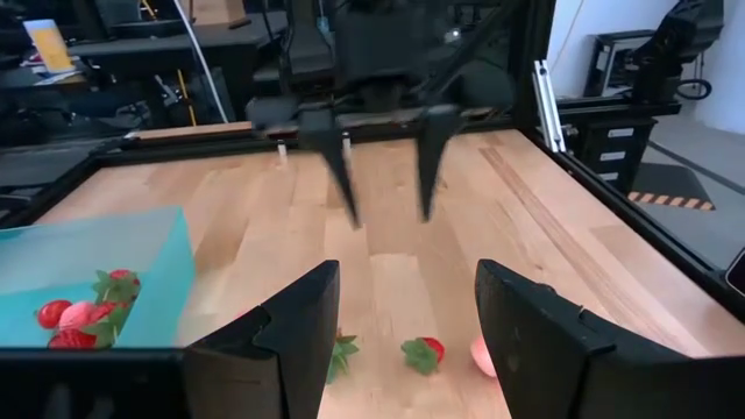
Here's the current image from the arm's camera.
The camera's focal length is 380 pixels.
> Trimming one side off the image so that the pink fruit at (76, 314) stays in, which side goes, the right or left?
right
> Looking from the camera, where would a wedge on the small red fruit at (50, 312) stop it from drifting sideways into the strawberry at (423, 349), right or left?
right
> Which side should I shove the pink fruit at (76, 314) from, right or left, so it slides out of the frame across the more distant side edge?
left
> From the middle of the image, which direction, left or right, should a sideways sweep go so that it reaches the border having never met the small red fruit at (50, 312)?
right
